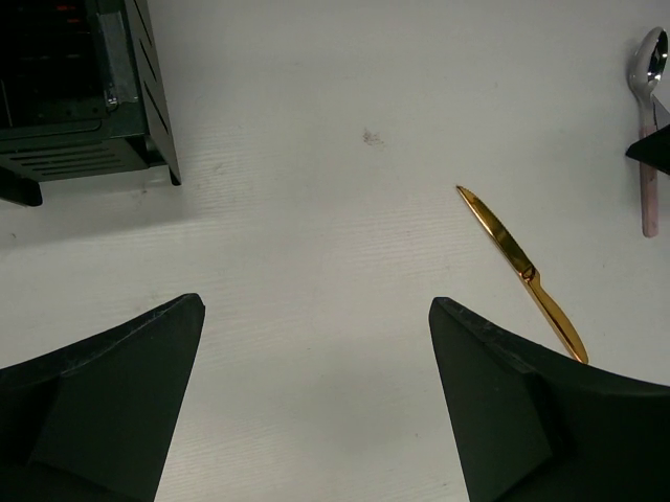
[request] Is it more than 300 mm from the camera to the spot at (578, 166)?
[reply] yes
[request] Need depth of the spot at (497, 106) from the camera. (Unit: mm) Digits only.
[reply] 388
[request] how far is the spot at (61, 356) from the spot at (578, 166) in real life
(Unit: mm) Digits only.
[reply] 456
